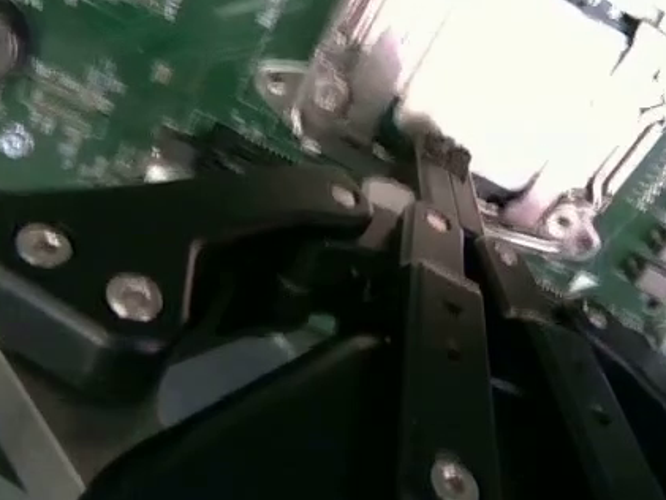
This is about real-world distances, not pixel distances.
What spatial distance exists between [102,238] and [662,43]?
0.128m

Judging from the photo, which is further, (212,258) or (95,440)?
(212,258)

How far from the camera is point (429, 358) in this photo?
0.260ft

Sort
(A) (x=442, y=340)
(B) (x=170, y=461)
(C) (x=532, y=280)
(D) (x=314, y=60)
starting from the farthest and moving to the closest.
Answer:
(D) (x=314, y=60) > (C) (x=532, y=280) > (A) (x=442, y=340) > (B) (x=170, y=461)

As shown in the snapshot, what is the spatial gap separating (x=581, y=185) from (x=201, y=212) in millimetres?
106

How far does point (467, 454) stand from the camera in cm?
6.8

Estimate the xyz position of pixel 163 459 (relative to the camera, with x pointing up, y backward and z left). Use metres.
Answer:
(-0.020, -0.063, 0.016)

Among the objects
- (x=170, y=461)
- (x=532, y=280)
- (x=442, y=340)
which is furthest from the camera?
(x=532, y=280)

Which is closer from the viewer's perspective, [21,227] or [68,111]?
[21,227]

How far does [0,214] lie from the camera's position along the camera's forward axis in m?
0.076

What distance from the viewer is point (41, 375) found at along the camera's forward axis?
0.237 ft

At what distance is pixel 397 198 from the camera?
131 millimetres

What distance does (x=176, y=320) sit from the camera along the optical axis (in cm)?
7.4

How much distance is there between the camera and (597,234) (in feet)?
0.555

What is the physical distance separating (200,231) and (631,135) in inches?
4.50

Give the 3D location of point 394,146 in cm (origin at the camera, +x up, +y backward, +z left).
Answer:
(2.6, -15.4, -1.6)

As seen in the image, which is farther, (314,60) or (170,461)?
(314,60)

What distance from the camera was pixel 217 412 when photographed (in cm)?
7.1

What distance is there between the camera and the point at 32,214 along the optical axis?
0.078 meters

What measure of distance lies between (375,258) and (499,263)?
25mm

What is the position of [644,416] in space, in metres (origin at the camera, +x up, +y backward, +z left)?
(-0.027, -0.098, -0.050)

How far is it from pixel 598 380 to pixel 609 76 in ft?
0.271
